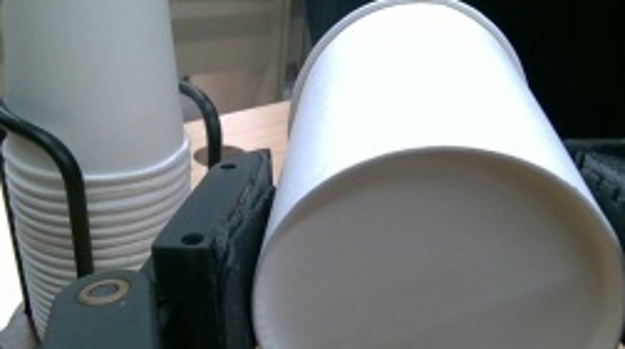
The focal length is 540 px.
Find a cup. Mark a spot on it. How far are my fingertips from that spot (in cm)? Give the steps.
Where the fingertips would meet: at (418, 213), depth: about 11.2 cm
Cup: at (437, 246), depth: about 8.0 cm
Forward = object depth - fingertip depth = 8.0 - 11.2 = -3.2 cm
Right of the fingertips: about 0.0 cm
Down from the fingertips: about 0.3 cm
Total distance = sqrt(forward^2 + right^2 + down^2) = sqrt((-3.2)^2 + 0.0^2 + 0.3^2) = 3.2 cm
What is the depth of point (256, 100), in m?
2.090
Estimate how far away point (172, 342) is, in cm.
7.4
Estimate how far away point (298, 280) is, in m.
0.082
